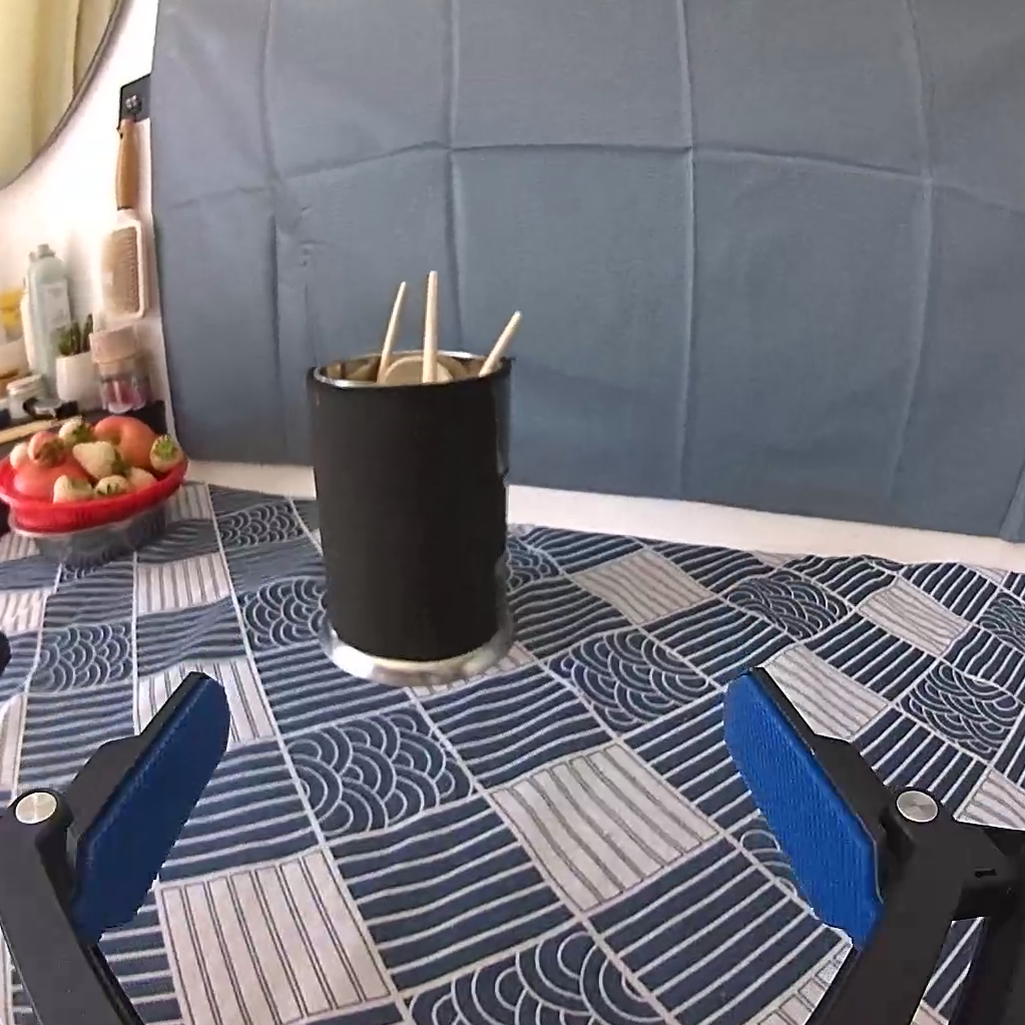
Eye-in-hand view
> Looking at the picture, what's the actual width of the black cylindrical utensil holder at pixel (411, 464)?
[A] 9.8cm [B] 4.5cm
A
> Which of the grey cloth at pixel (823, 187) and the black cylindrical utensil holder at pixel (411, 464) is the camera farther from?
[A] the black cylindrical utensil holder [B] the grey cloth
B
